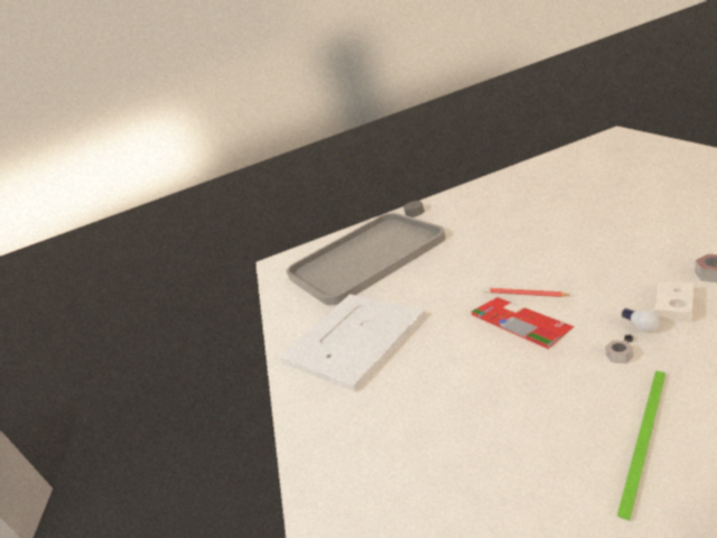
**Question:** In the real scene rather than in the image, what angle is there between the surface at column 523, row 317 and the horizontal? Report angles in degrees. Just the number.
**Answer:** 8

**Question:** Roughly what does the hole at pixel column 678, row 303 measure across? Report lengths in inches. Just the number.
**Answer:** 0.8

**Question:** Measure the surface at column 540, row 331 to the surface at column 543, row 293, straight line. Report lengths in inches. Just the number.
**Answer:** 3.4

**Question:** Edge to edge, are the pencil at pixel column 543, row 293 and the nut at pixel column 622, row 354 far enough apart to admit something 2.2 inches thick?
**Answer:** yep

